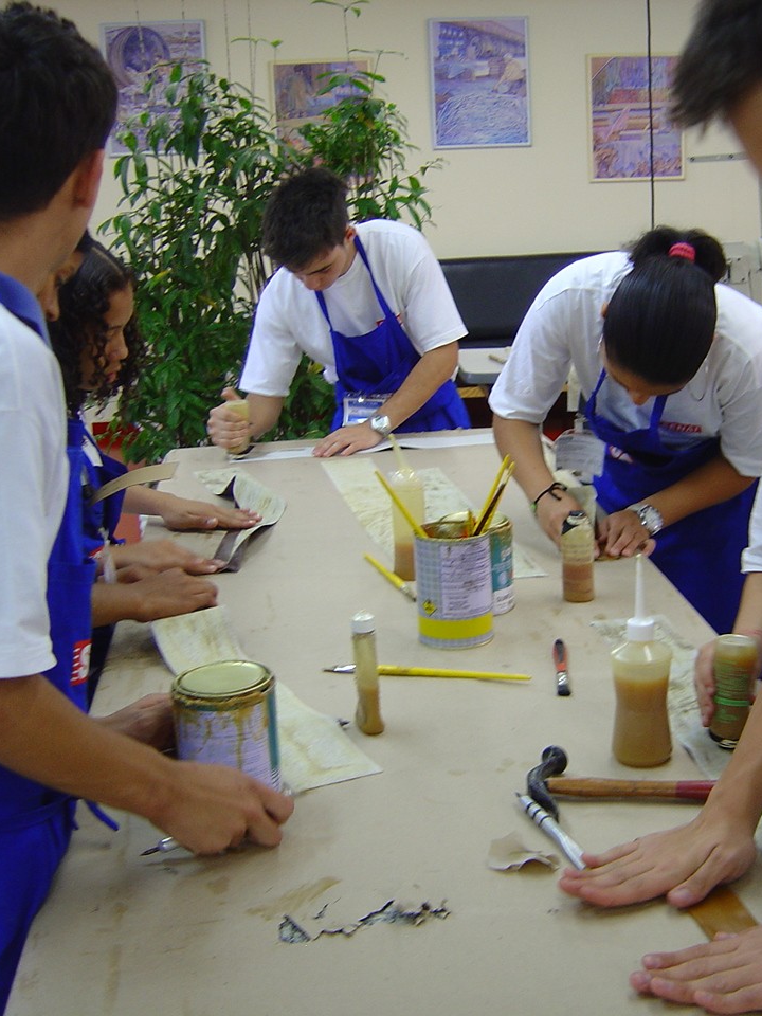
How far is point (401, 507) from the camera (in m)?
1.923
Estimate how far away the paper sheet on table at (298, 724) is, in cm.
148.4
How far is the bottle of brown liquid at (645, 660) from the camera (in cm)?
136.9
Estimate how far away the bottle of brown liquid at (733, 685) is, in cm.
142.0
